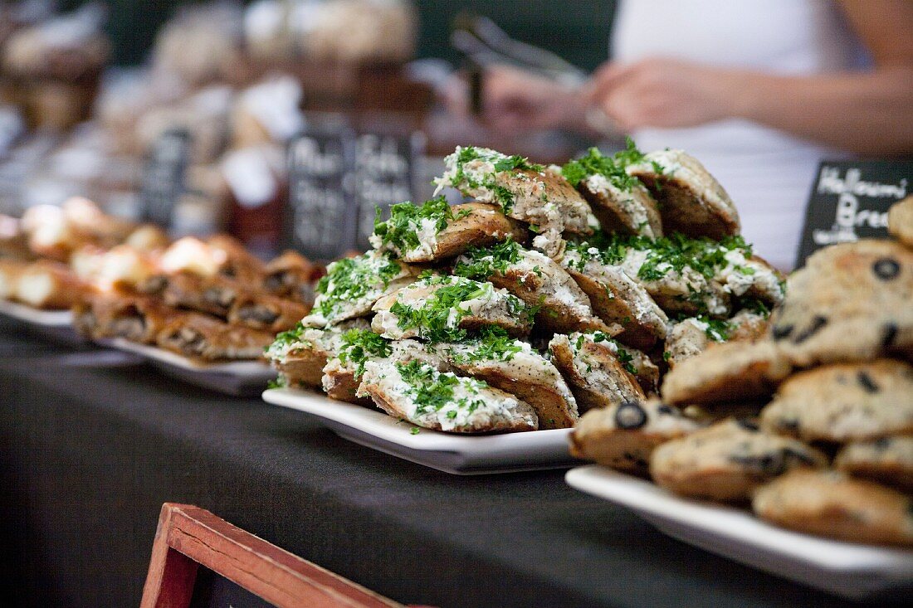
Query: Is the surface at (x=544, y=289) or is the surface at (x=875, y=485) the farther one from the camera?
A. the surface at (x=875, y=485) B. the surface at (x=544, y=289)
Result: B
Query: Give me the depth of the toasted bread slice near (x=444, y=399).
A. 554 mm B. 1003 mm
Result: B
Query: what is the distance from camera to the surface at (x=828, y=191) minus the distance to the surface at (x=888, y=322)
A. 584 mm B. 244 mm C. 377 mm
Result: A
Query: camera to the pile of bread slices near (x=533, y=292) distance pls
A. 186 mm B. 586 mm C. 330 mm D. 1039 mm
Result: D
